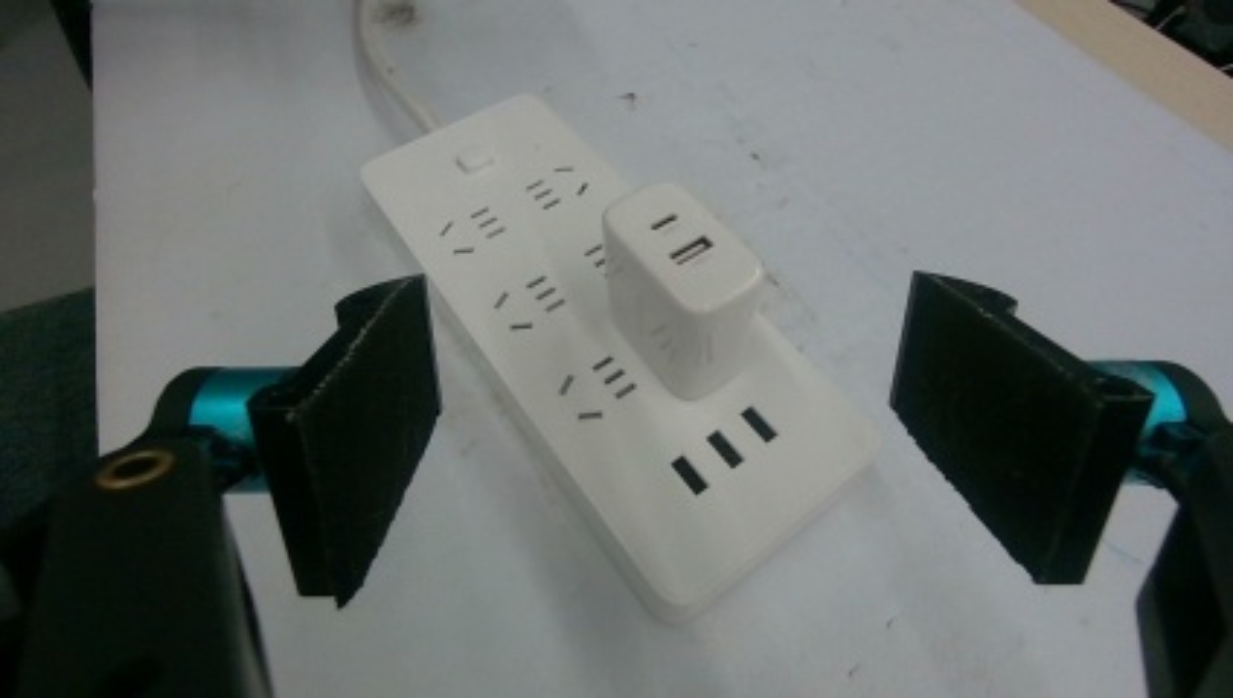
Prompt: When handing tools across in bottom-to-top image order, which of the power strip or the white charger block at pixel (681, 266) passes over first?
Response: the power strip

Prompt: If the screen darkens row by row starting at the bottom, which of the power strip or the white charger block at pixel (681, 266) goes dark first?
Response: the power strip

